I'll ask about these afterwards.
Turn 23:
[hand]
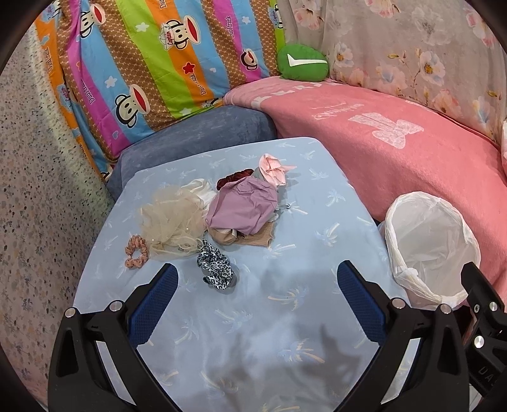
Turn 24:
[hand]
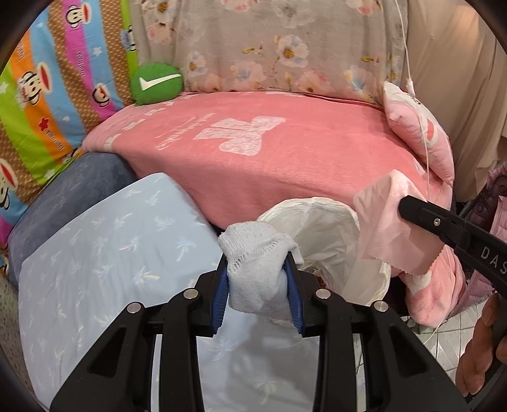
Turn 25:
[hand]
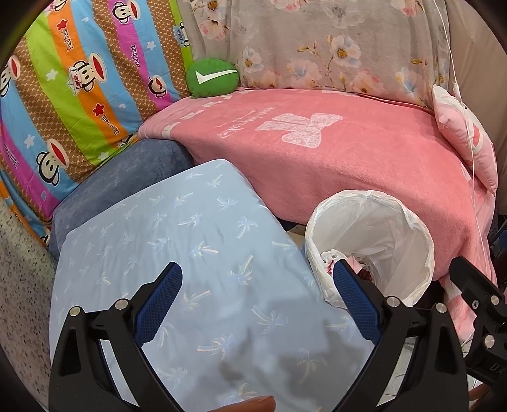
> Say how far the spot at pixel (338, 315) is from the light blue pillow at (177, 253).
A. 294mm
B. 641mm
A
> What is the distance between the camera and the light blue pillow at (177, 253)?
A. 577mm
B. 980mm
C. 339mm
C
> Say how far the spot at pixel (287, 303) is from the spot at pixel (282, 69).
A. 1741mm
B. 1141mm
B
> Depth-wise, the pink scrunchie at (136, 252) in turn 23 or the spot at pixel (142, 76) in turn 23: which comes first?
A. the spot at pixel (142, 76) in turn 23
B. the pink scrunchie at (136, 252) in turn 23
B
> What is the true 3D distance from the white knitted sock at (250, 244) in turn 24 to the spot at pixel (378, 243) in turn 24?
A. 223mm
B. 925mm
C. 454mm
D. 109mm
D
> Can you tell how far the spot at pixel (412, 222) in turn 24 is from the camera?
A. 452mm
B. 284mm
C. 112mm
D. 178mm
C
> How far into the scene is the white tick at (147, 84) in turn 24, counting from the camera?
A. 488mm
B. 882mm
B
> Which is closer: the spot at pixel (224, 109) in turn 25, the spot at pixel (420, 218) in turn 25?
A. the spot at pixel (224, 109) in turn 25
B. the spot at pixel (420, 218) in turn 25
B
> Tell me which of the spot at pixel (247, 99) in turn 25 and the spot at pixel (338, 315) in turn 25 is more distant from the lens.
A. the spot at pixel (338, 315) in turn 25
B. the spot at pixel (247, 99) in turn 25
B
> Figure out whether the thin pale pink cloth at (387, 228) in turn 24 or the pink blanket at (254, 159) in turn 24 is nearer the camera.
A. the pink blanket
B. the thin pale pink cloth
B
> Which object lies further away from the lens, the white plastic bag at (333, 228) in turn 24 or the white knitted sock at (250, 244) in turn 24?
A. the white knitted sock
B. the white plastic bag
B
